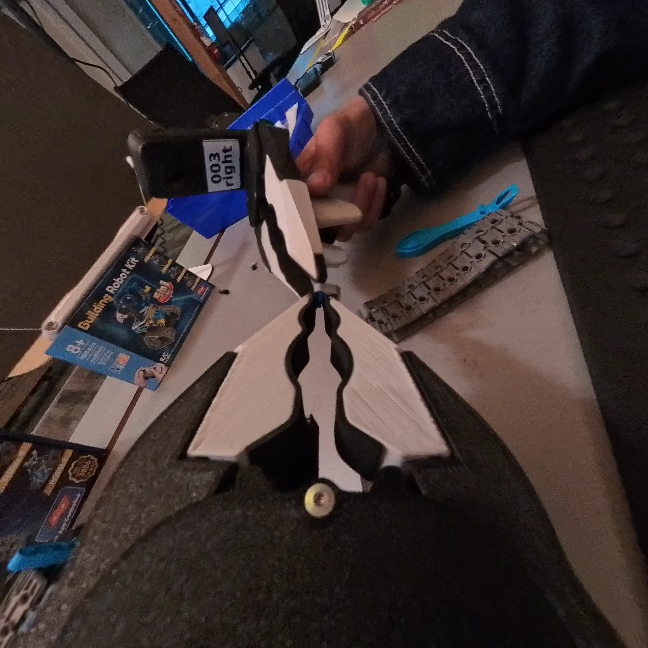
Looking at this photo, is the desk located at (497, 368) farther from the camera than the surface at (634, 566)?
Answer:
yes
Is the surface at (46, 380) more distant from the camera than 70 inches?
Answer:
yes
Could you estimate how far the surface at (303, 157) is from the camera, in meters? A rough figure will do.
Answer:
0.21
